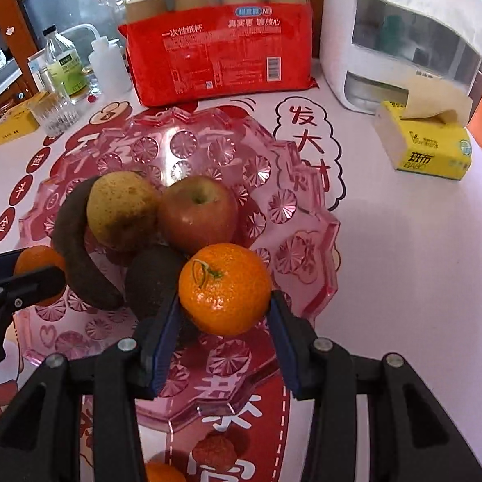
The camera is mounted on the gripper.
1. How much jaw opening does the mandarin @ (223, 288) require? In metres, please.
0.041 metres.
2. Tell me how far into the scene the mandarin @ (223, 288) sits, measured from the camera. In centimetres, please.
10.1 centimetres.
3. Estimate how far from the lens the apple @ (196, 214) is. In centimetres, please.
18.2 centimetres.
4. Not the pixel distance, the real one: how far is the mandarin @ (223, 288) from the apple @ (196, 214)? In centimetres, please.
9.0 centimetres.
